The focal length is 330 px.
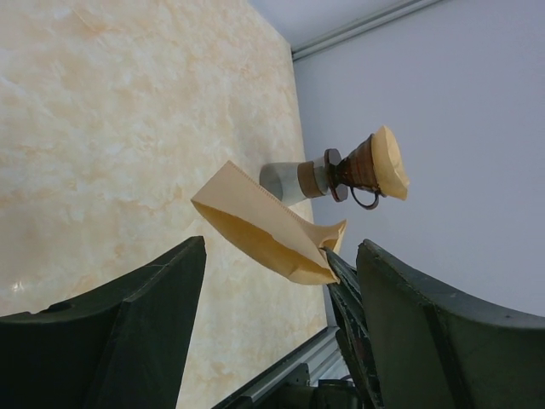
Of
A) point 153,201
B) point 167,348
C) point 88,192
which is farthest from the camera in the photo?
point 153,201

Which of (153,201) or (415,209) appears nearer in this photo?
(153,201)

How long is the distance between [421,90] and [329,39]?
27.3 cm

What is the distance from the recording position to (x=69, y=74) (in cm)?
32.8

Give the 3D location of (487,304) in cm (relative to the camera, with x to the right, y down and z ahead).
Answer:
(5.0, 2.4, 7.8)

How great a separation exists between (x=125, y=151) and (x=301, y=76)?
64.9 cm

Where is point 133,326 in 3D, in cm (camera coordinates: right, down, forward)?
(-3.5, 2.9, 7.9)

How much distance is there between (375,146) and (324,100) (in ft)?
1.347

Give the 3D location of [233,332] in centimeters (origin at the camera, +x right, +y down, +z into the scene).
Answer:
(-6.3, 18.5, 48.1)

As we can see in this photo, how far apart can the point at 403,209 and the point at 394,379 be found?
2.321 ft

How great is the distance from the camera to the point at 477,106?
0.698 metres

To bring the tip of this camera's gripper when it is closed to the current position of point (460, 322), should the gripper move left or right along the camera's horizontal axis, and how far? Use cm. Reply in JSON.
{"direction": "right", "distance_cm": 3.4}

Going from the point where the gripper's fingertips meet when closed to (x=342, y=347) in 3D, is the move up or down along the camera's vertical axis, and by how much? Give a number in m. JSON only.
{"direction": "down", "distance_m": 0.085}

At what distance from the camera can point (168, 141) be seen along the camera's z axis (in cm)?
43.0

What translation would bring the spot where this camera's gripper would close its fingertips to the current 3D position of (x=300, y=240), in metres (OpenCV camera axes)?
(0.010, -0.002, 0.008)

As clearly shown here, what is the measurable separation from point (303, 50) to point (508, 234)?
0.656m

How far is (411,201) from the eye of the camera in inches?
29.53

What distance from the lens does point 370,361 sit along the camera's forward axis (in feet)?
0.627

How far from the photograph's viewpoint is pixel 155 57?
0.434 m

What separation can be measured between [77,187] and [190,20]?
1.101 feet

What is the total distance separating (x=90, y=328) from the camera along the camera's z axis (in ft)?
0.202

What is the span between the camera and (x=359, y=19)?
0.806 meters

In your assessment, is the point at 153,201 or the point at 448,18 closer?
the point at 153,201

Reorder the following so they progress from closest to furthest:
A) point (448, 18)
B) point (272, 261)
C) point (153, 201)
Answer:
point (272, 261), point (153, 201), point (448, 18)

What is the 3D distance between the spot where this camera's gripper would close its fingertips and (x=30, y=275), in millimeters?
242

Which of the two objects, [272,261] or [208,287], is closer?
[272,261]

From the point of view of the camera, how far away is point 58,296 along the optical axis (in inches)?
11.30
